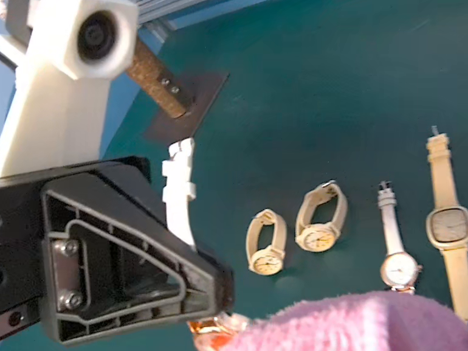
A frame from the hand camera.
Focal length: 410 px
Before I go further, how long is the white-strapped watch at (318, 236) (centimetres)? 7.5
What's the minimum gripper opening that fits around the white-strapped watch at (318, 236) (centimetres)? 5.0
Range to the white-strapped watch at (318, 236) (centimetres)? 40.1
